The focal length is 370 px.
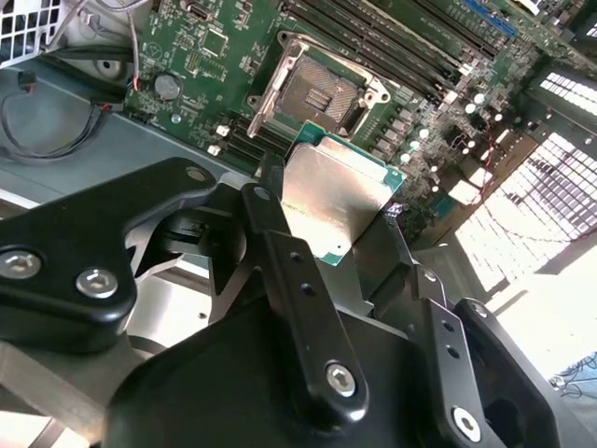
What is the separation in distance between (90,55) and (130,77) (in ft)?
0.108

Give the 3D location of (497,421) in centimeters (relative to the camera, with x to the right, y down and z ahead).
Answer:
(5.0, 5.0, 9.1)

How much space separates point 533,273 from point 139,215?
0.821 ft

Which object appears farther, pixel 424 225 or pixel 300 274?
pixel 424 225

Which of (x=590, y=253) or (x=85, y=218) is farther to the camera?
(x=590, y=253)

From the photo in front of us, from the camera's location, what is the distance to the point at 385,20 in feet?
0.883

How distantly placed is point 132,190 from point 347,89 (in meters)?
0.249

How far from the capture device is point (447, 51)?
11.12 inches

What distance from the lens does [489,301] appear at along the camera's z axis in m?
0.256

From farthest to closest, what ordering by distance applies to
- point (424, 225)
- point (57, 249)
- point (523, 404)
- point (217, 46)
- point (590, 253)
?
point (424, 225)
point (217, 46)
point (590, 253)
point (523, 404)
point (57, 249)

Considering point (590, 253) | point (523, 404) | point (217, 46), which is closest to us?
point (523, 404)

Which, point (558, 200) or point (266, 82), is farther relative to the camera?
point (266, 82)

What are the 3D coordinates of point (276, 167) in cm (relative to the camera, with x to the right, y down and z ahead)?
(-0.8, -2.0, 13.4)

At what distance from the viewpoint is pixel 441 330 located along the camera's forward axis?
0.291 ft

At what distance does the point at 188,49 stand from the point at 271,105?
77 mm

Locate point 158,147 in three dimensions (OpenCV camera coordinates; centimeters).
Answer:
(-11.7, -6.2, 30.8)

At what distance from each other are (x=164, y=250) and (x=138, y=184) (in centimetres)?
2.2

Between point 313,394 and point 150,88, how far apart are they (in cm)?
31.0

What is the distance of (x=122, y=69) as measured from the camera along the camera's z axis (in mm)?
312

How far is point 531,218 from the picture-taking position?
267 millimetres

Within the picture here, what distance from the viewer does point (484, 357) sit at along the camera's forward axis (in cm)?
10.1

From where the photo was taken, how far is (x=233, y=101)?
0.310m

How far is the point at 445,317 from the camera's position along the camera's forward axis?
3.73 inches
